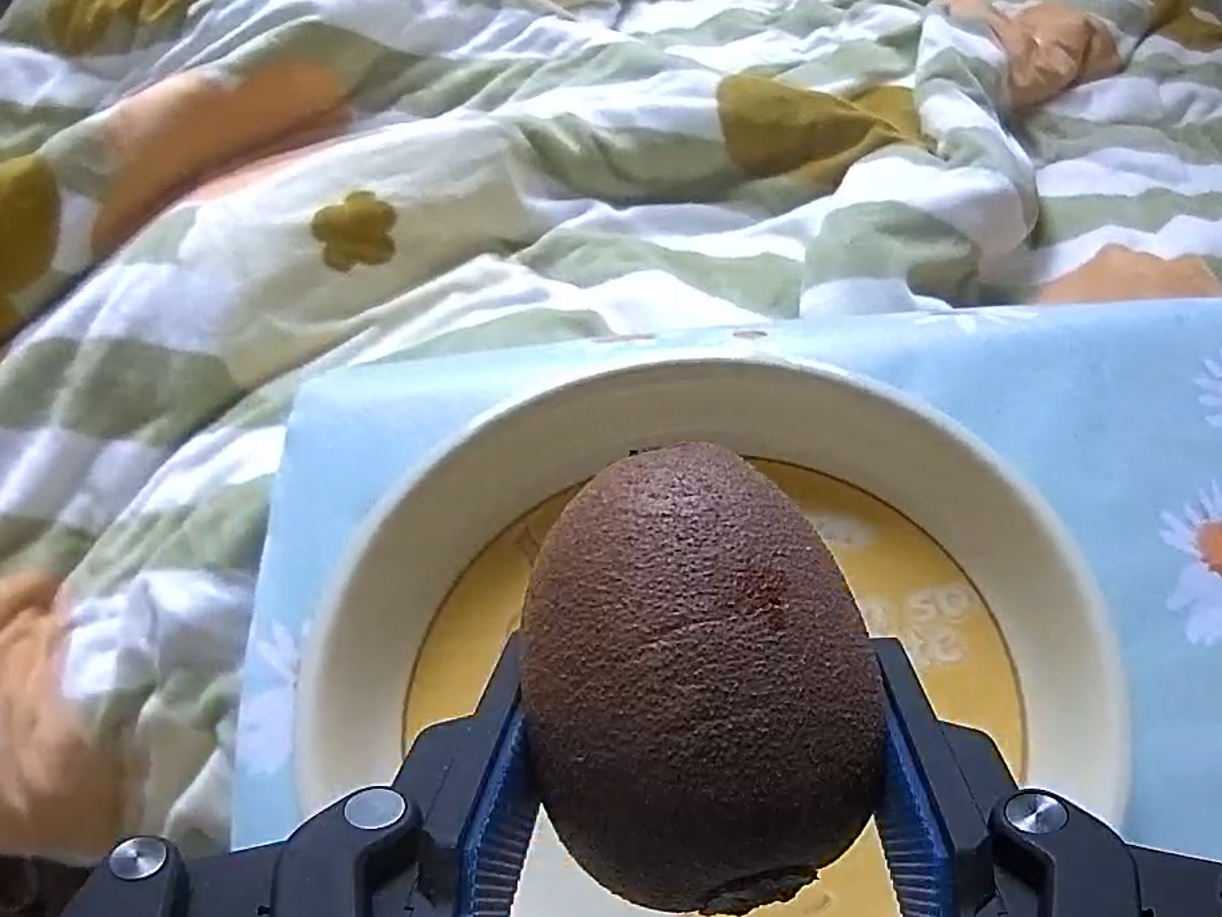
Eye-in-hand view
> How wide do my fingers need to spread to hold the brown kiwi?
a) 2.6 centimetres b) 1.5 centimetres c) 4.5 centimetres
c
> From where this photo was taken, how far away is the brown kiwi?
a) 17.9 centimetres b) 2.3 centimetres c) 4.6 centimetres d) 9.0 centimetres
d
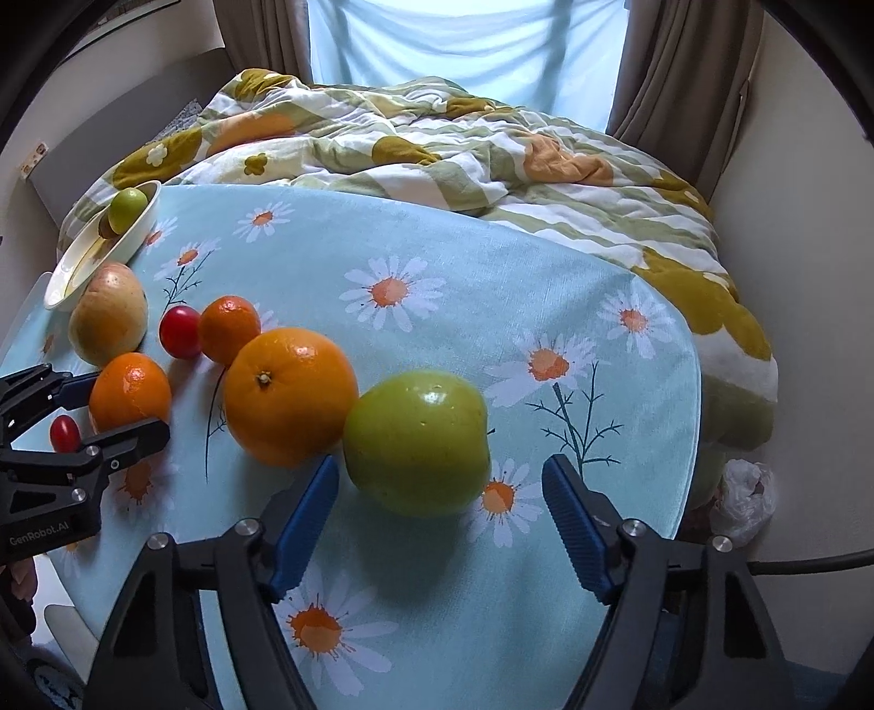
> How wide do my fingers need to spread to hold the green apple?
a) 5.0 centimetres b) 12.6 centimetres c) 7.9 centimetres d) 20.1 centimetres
a
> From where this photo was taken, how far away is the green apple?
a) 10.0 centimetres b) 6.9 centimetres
a
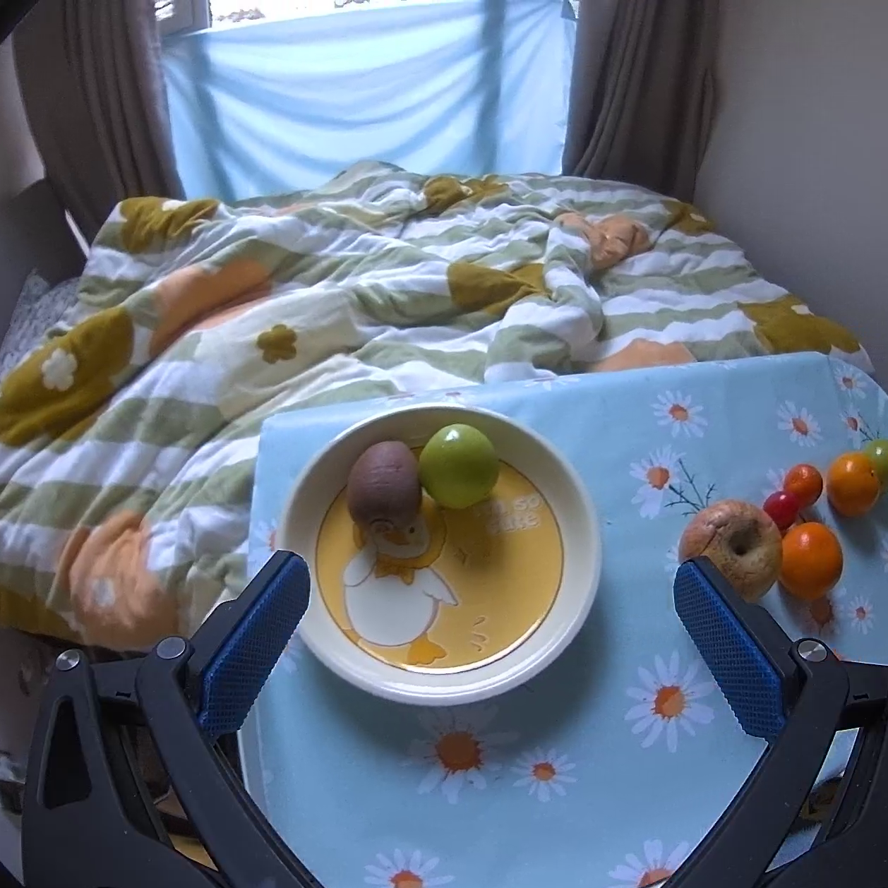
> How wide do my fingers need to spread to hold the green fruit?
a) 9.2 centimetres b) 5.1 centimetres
b
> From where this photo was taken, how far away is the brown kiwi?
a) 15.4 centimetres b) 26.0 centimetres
b
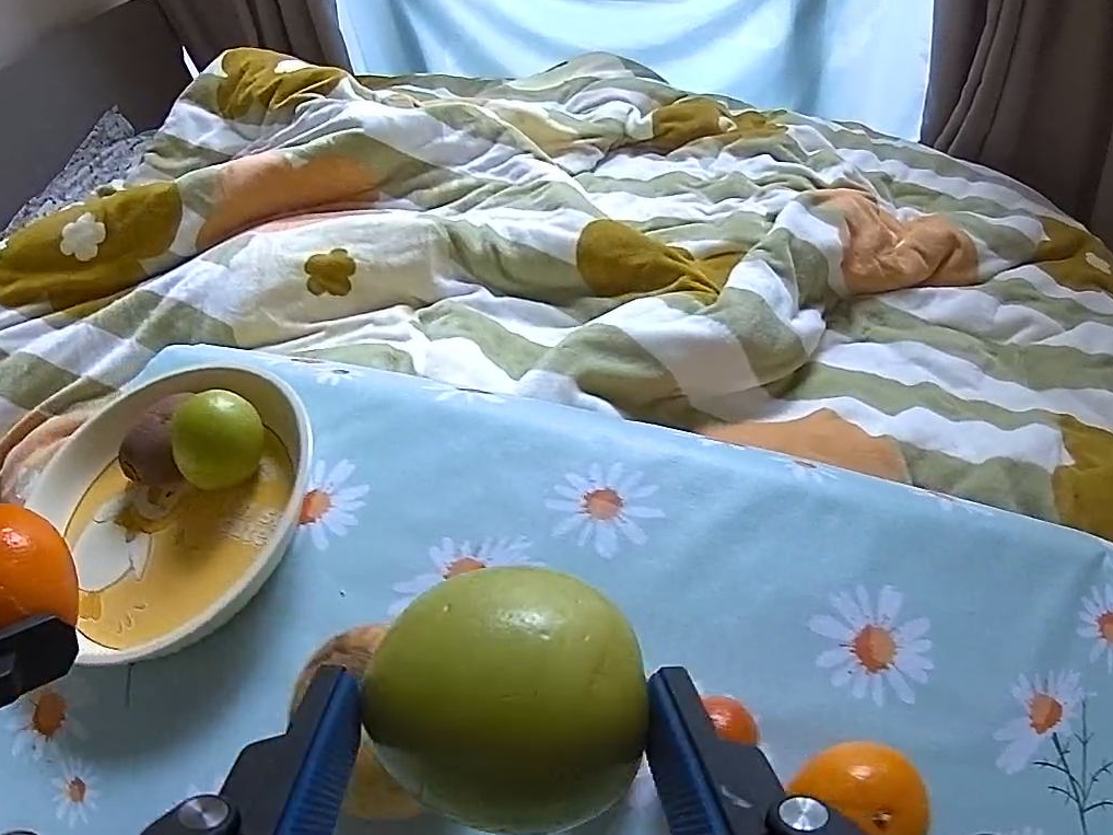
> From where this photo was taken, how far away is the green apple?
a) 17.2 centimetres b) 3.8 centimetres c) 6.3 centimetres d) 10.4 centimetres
d
